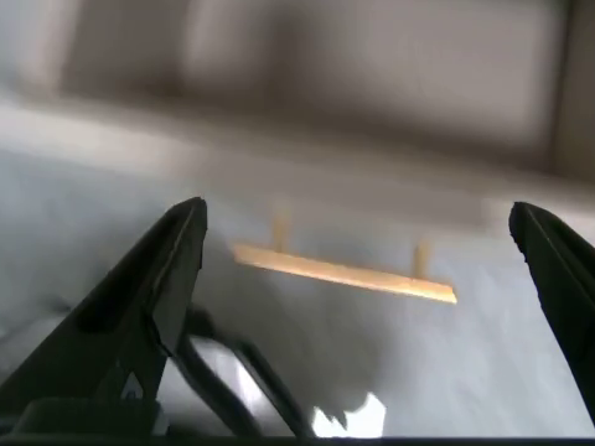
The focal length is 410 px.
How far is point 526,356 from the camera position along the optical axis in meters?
0.64

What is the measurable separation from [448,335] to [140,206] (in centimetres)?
56.9

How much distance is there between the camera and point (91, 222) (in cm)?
73.1

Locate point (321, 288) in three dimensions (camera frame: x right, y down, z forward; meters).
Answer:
(0.041, 0.110, 0.686)

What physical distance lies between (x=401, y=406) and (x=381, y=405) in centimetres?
3.3

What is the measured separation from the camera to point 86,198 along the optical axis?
736 mm

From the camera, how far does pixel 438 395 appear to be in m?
0.65

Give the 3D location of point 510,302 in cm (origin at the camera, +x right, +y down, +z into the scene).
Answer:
(35.8, 13.5, 65.6)

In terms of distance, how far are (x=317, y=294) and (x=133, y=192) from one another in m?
0.37

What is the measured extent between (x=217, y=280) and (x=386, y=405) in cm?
34.9

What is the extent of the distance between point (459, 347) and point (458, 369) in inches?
1.43

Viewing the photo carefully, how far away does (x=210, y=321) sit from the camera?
696 mm

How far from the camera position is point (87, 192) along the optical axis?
0.74 m

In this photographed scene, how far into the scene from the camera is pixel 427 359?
2.157 ft

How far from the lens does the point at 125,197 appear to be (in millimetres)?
730

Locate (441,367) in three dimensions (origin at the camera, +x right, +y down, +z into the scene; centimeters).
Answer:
(23.9, 24.0, 65.4)

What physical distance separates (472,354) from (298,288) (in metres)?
0.31

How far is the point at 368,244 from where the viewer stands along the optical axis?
68.3 centimetres
